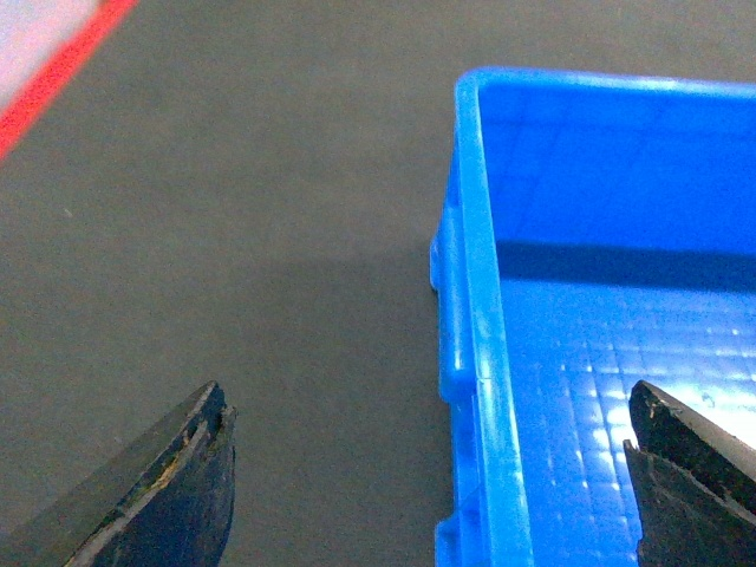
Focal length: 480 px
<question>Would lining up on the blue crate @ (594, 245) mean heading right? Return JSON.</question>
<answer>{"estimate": true}</answer>
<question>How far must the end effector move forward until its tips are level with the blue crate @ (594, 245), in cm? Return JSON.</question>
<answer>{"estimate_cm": 32.0}</answer>
